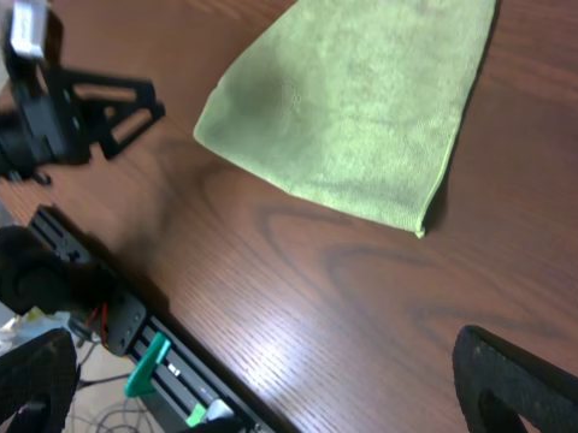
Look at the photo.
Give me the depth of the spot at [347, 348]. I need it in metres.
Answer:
0.376 m
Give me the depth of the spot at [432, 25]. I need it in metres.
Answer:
0.419 m
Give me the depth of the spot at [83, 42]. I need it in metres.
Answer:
0.682 m
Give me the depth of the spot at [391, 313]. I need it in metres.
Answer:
0.368 m
